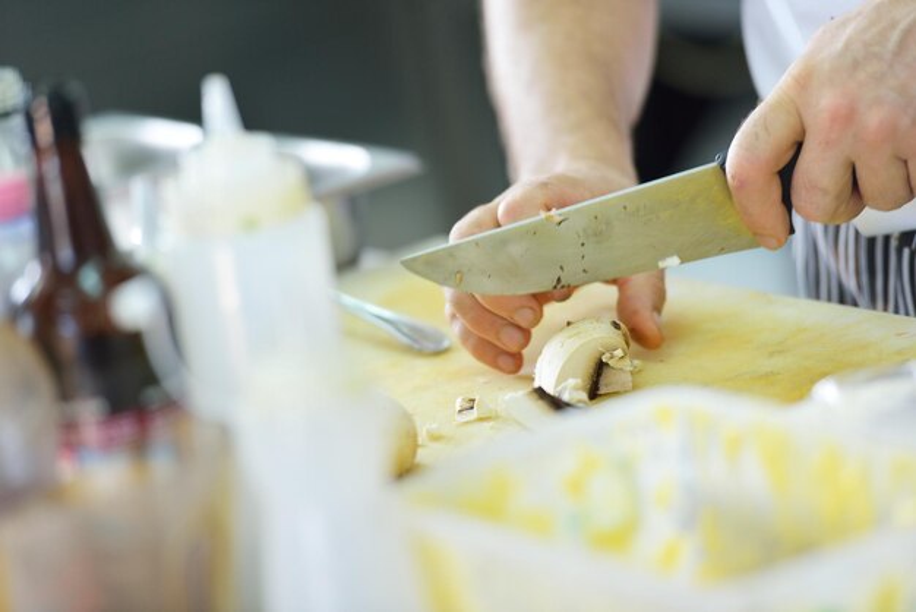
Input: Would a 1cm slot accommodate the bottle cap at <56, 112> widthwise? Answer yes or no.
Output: no
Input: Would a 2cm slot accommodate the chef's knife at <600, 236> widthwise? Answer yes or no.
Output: no
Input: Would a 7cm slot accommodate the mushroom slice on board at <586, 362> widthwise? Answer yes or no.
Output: yes
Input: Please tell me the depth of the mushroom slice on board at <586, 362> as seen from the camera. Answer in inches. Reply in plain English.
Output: The z-distance from the camera to the mushroom slice on board at <586, 362> is 44.9in.
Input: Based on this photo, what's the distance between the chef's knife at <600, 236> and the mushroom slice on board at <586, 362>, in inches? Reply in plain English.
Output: The segment joining the chef's knife at <600, 236> and the mushroom slice on board at <586, 362> has a length of 2.9in.
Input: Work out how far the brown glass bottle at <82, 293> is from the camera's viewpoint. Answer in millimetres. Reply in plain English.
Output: The distance between the lens and the brown glass bottle at <82, 293> is 835mm.
